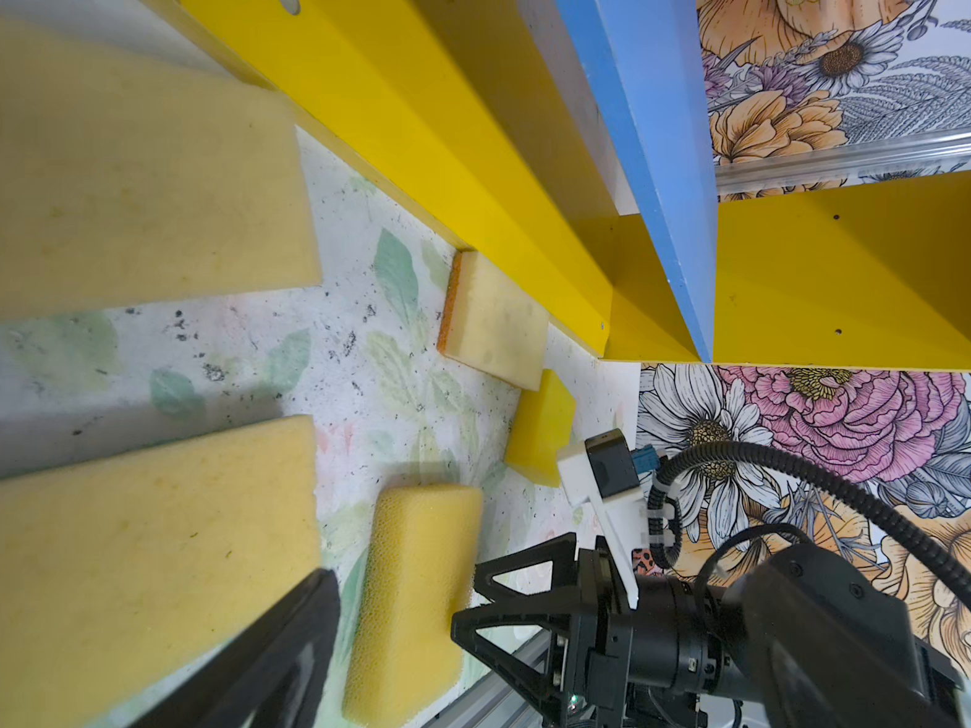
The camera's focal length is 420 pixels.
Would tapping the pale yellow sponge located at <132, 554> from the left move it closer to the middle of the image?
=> Yes.
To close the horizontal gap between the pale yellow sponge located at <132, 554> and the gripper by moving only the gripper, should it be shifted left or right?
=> Left.
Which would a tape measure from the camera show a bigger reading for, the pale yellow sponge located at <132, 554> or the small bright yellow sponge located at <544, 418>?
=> The small bright yellow sponge.
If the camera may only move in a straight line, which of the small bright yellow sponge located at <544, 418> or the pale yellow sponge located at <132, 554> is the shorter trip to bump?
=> The pale yellow sponge.
